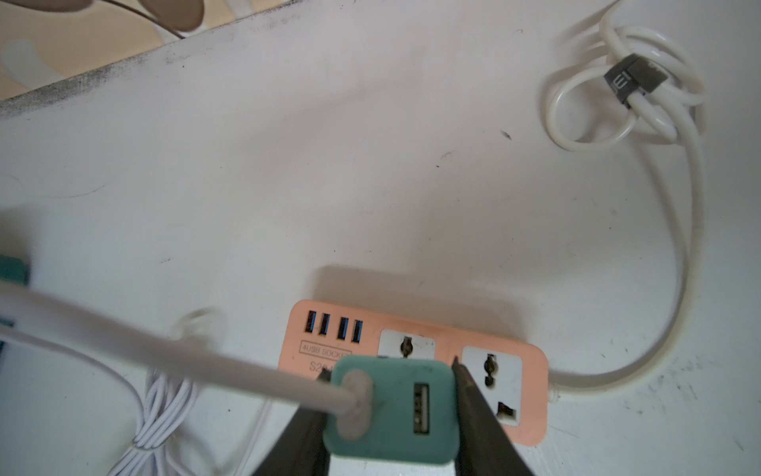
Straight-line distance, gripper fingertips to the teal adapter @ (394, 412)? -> 21mm
